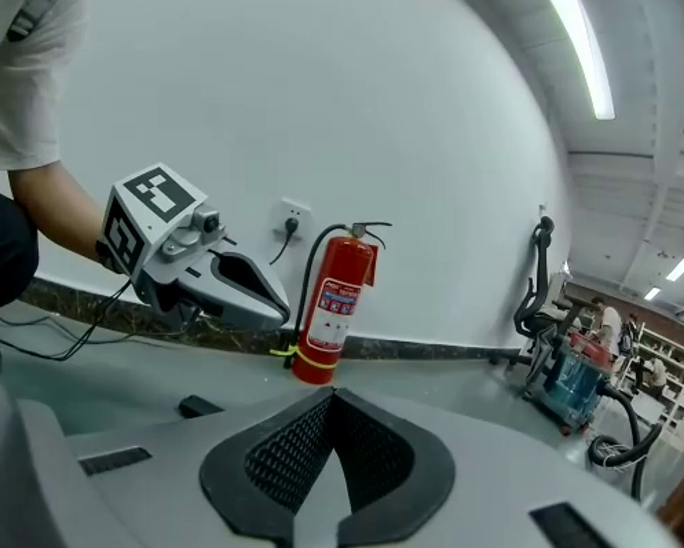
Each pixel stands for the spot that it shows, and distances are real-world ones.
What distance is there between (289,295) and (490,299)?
123.0 centimetres

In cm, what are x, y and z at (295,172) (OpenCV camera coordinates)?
(-12.5, -27.6, 52.8)

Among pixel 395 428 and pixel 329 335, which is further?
pixel 329 335

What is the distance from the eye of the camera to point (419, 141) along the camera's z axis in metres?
0.667

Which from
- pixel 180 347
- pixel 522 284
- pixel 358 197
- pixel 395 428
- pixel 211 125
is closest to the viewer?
pixel 395 428

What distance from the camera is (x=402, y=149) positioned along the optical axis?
64.7 cm

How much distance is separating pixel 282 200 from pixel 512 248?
1425 mm

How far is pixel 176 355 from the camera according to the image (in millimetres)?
421

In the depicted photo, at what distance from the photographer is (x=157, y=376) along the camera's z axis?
0.332 m

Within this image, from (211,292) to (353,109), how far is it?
662 millimetres

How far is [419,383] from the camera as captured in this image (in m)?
0.738

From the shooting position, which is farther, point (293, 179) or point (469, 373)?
point (469, 373)

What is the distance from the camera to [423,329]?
0.912 m

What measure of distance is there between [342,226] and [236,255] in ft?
1.232

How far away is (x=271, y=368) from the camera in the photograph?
547 millimetres

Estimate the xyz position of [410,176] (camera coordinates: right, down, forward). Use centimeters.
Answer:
(24.4, -34.5, 68.8)

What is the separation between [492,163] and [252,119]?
110.8 cm

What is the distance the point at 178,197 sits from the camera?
0.511ft

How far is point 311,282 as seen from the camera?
1.963 feet

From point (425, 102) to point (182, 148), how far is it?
825 millimetres

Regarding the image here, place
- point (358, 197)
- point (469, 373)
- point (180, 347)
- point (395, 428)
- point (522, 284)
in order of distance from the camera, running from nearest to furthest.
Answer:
point (395, 428) → point (180, 347) → point (358, 197) → point (469, 373) → point (522, 284)

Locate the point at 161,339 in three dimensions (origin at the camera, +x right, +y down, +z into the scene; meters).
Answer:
(-0.490, 0.173, 0.438)
